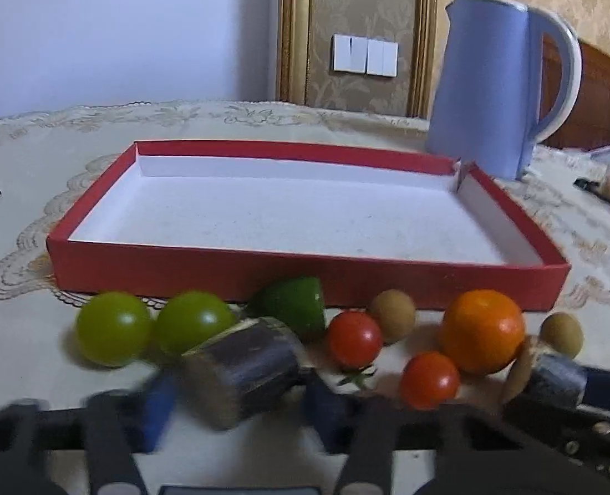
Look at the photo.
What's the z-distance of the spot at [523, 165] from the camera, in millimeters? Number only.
482
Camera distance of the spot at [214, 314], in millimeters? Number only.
167
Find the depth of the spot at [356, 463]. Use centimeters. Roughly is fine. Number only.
7
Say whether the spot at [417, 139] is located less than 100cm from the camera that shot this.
Yes.
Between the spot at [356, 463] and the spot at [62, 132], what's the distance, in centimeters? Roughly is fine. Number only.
60
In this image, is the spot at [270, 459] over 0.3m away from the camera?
No.
